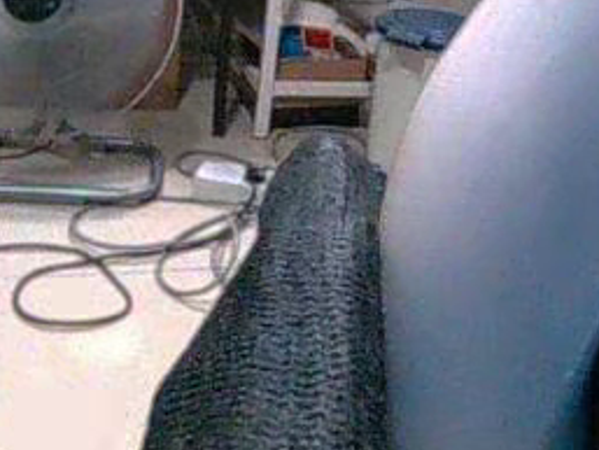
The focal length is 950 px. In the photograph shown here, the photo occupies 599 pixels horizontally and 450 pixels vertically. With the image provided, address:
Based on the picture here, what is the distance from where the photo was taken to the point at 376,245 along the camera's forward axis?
0.250 ft

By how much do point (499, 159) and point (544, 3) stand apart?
12 millimetres

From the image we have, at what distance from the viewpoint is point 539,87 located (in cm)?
6.5

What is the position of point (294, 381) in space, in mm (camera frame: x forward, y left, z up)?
(62, 0, -10)

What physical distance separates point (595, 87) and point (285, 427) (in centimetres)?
3.1

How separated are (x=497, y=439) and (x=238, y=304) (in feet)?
0.07

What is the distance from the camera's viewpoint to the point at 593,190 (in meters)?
0.07

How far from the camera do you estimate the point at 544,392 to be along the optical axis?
0.07m

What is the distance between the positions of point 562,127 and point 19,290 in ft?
4.06

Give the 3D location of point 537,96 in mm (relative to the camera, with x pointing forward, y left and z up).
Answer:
(65, -17, 9)

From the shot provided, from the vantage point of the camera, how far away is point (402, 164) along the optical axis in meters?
0.07

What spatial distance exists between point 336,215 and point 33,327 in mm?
1154

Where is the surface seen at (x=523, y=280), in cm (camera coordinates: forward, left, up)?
(6.8, -1.6, -0.4)

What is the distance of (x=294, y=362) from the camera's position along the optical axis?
6.3cm

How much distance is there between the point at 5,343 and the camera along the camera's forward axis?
1.15 metres

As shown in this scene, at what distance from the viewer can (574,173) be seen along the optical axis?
6.5 cm

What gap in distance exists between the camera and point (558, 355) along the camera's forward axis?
2.73 inches
